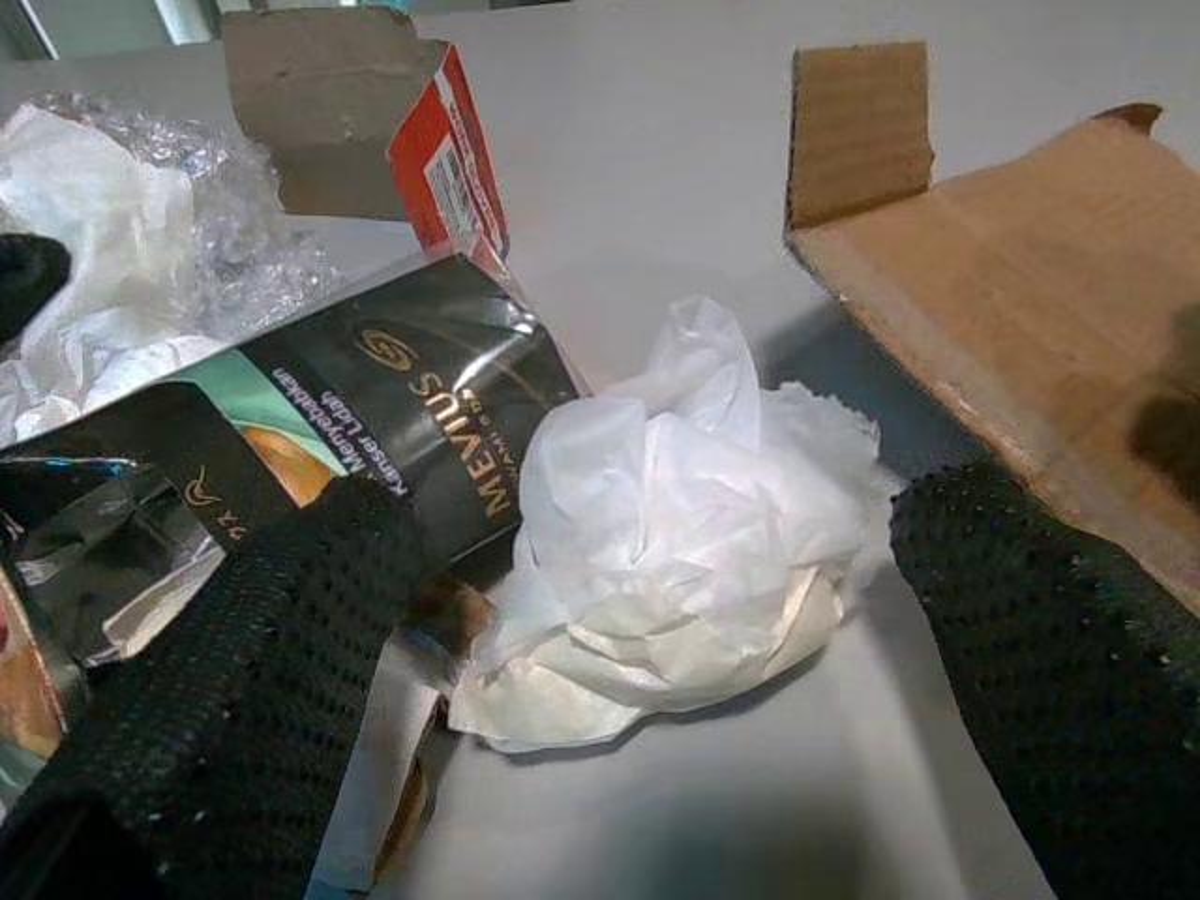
**Edge to edge, how wide is the white tissue at (698, 501) (centimeters)? Format: JSON**
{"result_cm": 4.6}

